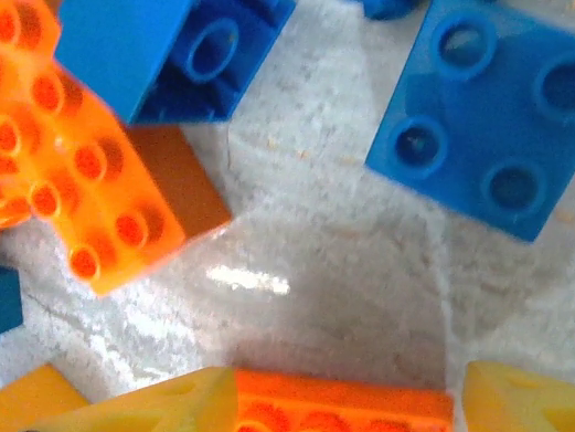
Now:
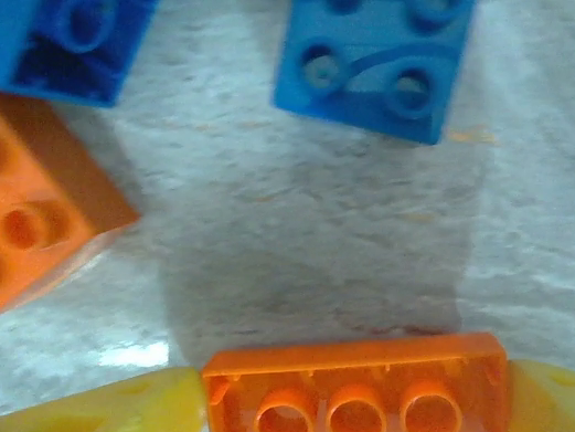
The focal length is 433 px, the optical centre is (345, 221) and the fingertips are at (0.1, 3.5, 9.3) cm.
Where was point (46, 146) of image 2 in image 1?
[162, 159]
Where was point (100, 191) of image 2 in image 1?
[203, 198]
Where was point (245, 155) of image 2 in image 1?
[338, 189]
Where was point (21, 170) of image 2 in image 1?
[136, 181]
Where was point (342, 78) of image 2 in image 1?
[439, 161]
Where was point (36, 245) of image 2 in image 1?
[140, 246]
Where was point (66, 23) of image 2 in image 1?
[194, 56]
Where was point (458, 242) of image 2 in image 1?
[539, 326]
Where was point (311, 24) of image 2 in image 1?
[416, 101]
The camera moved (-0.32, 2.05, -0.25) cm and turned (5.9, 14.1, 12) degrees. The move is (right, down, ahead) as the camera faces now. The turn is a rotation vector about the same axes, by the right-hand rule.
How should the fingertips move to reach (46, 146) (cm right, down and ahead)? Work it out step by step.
In image 1: (162, 159)
Lens distortion: small
Corrected for the turn = (162, 159) rotated by (-5.9, -14.1, -12) degrees = (15, 255)
Shift in y = 255 - 146 = 109 px
Pixels from centre = 255 - 221 = 34 px
Depth = (focal length * move down - pixels from centre * move ahead) / shift = (433 * 2.05 - 34 * (-0.25)) / 109 = (887.65 - (-8.5)) / 109 = 896.15 / 109 = 8.2 cm
Right of the camera = (x - centre x) * depth / focal length = (46 - 345) * 8.2 / 433 = -5.7 cm
Down from the camera = (y - centre y) * depth / focal length = (146 - 221) * 8.2 / 433 = -1.4 cm
From the fingertips = (right, down, depth) - fingertips = (-5.7, -1.4, 8.2) - (0.1, 3.5, 9.3) = (-5.8, -4.9, -1.1) cm
Between the fingers? no
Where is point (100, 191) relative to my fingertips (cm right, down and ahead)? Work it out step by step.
In image 1: (203, 198)
Lens distortion: small
Corrected for the turn = (203, 198) rotated by (-5.9, -14.1, -12) degrees = (75, 288)
Shift in y = 288 - 191 = 97 px
Pixels from centre = 288 - 221 = 67 px
Depth = (focal length * move down - pixels from centre * move ahead) / shift = (433 * 2.05 - 67 * (-0.25)) / 97 = (887.65 - (-16.75)) / 97 = 904.4 / 97 = 9.3 cm
Right of the camera = (x - centre x) * depth / focal length = (100 - 345) * 9.3 / 433 = -5.3 cm
Down from the camera = (y - centre y) * depth / focal length = (191 - 221) * 9.3 / 433 = -0.6 cm
From the fingertips = (right, down, depth) - fingertips = (-5.3, -0.6, 9.3) - (0.1, 3.5, 9.3) = (-5.4, -4.1, 0.0) cm
Between the fingers? no
